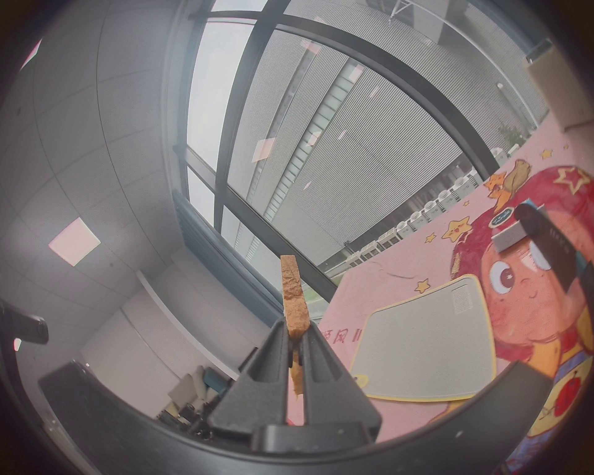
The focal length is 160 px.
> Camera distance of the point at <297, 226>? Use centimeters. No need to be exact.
Somewhere near 138 cm.
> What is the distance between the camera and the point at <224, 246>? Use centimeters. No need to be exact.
The camera is 195 cm from the point at <224, 246>.
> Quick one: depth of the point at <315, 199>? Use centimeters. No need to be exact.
Approximately 112 cm.
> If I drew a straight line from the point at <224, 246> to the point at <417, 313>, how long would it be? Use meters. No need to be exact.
Just about 2.06 m.
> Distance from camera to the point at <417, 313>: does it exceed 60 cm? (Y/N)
N.
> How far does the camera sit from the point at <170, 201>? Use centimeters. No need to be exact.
The camera is 202 cm from the point at <170, 201>.
